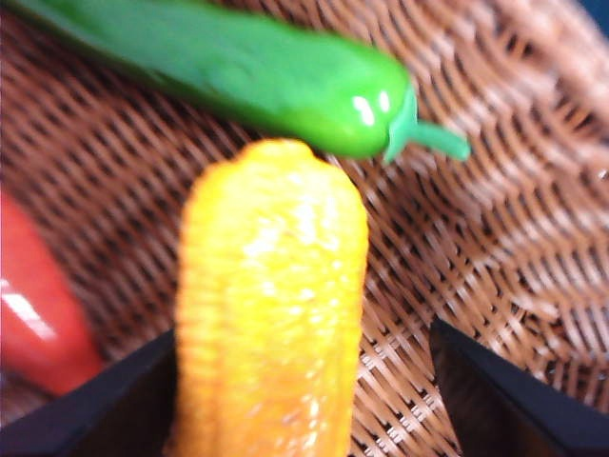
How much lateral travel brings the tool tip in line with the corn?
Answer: 0.010 meters to the left
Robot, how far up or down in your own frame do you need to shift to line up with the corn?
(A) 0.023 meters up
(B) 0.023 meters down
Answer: A
